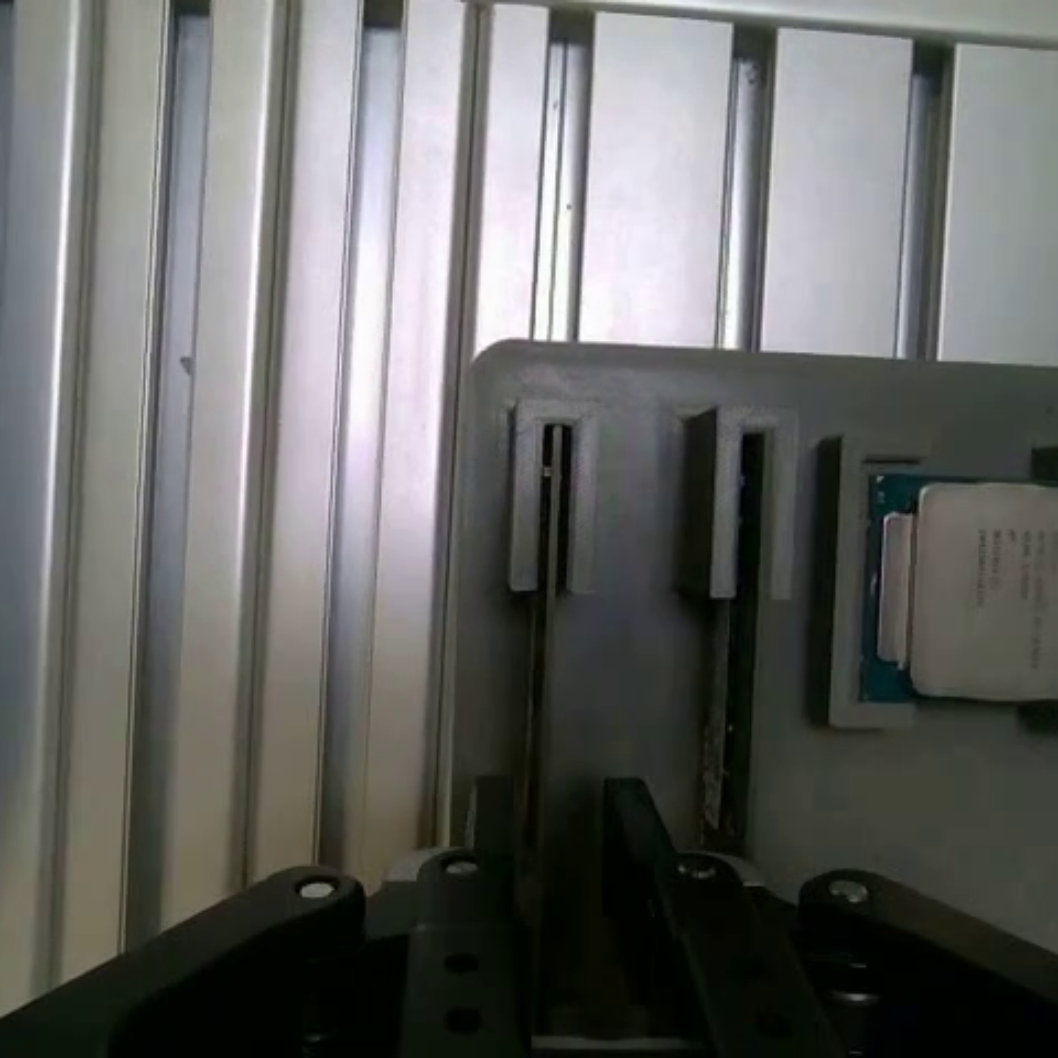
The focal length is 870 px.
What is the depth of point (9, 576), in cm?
18.1
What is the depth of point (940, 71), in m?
0.19
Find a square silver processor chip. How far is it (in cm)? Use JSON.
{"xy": [997, 585], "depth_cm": 16.7}
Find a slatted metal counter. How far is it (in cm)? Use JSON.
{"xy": [232, 441], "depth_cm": 18.3}
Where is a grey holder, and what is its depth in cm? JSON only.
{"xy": [640, 660], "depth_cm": 17.8}
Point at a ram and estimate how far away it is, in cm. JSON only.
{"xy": [554, 530], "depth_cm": 15.3}
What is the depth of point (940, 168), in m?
0.19
